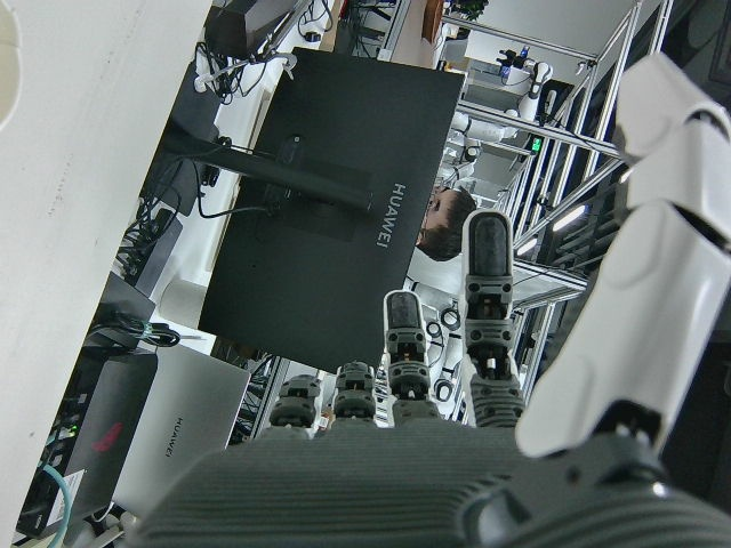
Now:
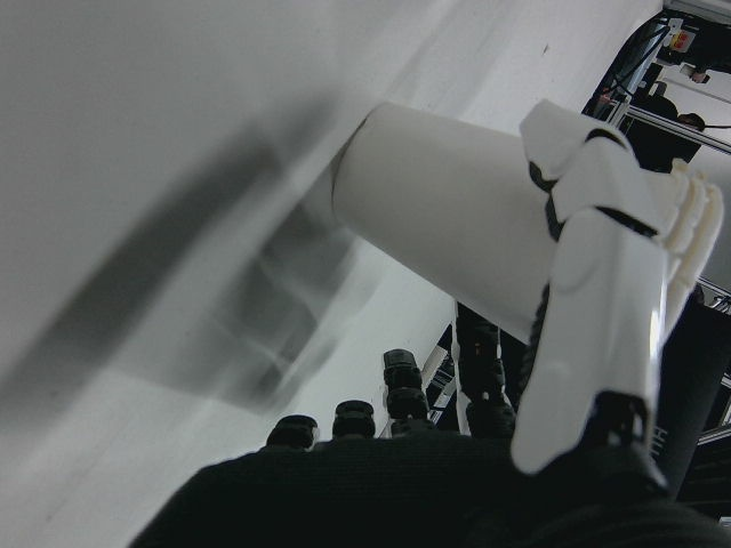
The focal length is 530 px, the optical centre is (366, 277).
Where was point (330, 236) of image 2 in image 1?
out of view
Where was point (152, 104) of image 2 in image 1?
out of view
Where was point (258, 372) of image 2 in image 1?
out of view
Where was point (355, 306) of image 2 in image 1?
out of view
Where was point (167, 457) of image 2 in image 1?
out of view
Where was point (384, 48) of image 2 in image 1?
out of view
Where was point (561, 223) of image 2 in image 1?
on the gripper
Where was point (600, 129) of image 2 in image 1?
on the gripper
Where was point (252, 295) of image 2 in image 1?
out of view
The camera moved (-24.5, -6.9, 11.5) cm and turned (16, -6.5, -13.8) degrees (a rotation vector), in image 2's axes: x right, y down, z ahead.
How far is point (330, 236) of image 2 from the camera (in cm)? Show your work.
Same point in image 1: out of view, so can't triangulate
Estimated depth ≈ 18.4 cm
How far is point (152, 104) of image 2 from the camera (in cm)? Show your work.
Same point in image 1: out of view, so can't triangulate
Estimated depth ≈ 8.9 cm
